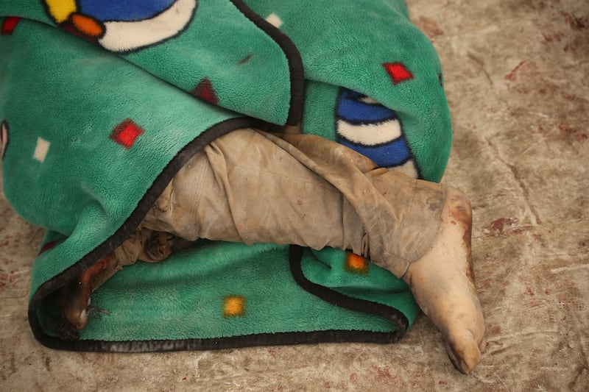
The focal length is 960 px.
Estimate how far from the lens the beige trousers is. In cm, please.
118.8
